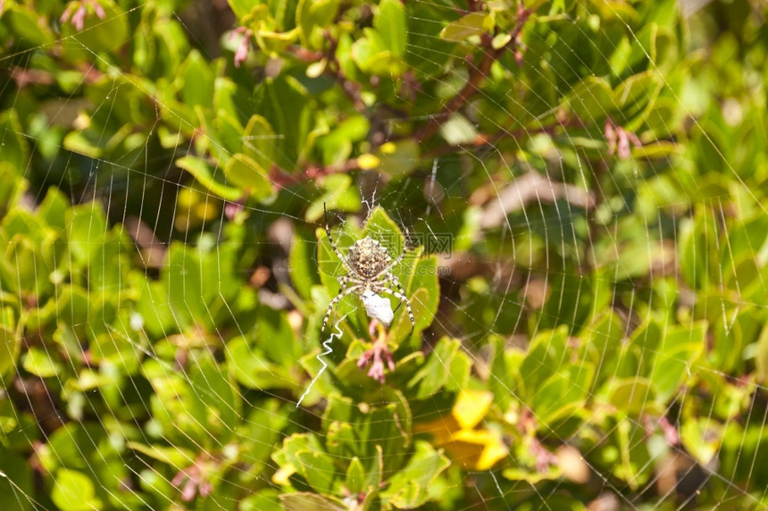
<question>So how far is the green leaf at (677, 357) from the spider at (367, 272) in mm?</question>
<answer>104 millimetres</answer>
<question>Need the green leaf at (677, 357)'s length. Use mm.</question>
<answer>25 millimetres</answer>
